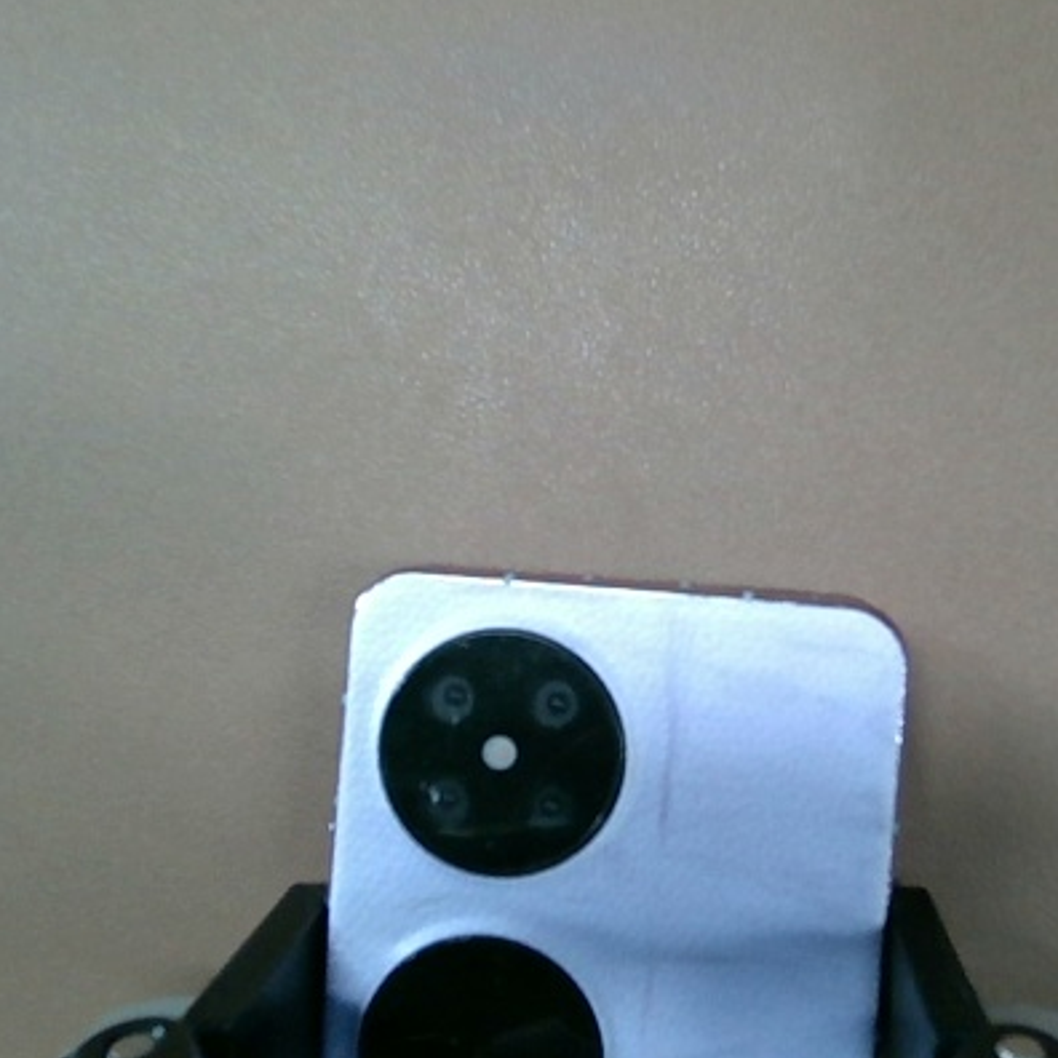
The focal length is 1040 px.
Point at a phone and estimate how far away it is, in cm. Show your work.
Position in the image: (610, 885)
Edges: (332, 875), (884, 911)
Size in the image = √((884 − 332)² + (911 − 875)²) = 553 px
Physical size ≈ 7.2 cm
Depth = focal length × physical size ÷ size in the image = 1040 × 7.2 ÷ 553 = 13.5 cm
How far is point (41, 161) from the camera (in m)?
0.159
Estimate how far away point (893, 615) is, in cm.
15.2
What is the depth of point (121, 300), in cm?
15.8
